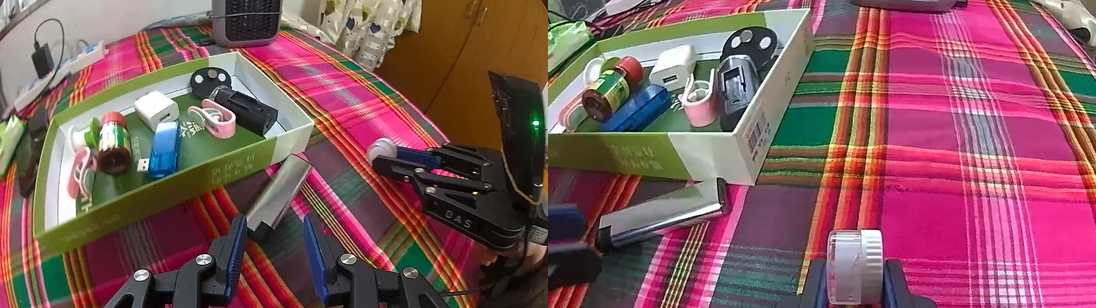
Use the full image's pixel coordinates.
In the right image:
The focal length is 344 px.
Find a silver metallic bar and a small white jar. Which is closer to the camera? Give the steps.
Silver metallic bar: pixel (664, 217), depth ≈ 15.2 cm
Small white jar: pixel (856, 267), depth ≈ 11.0 cm
Depths: 11.0 < 15.2
Answer: small white jar
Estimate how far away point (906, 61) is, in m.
0.239
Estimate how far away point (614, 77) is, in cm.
21.2
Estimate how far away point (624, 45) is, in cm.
26.4
